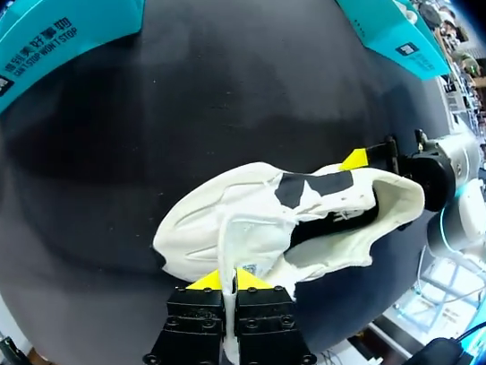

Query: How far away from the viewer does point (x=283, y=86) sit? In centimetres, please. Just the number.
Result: 22.1
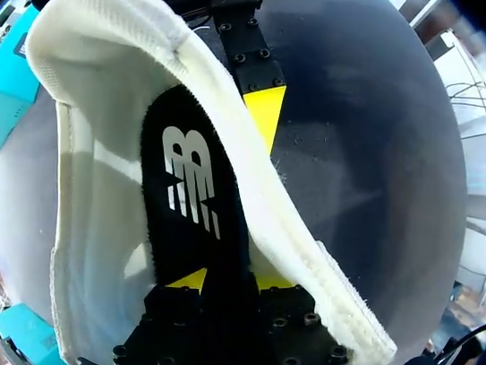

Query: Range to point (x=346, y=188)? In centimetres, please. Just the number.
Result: 12.7
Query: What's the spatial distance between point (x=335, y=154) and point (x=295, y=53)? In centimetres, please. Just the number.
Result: 9.3
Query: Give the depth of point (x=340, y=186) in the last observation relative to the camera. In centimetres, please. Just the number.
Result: 12.7
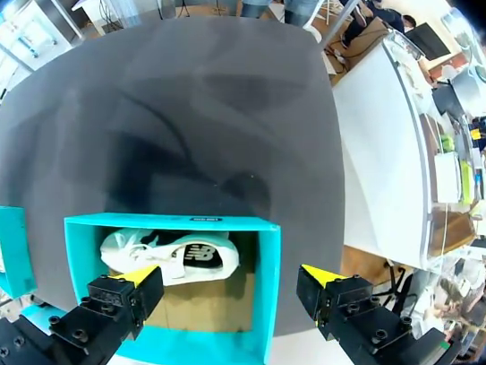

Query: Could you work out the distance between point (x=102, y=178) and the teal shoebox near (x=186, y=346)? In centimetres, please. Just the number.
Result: 44.1
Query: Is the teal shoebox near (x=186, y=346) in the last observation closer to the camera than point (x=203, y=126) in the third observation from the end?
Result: No
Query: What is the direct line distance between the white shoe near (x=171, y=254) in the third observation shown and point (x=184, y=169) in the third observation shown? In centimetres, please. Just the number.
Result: 18.6
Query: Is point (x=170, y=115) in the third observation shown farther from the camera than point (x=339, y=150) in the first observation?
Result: Yes
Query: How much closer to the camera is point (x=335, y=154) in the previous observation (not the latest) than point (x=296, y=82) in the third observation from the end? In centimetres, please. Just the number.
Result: 9.7
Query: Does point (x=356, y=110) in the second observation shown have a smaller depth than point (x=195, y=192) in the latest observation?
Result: Yes
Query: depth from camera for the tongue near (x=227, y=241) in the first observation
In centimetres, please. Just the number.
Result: 11.4
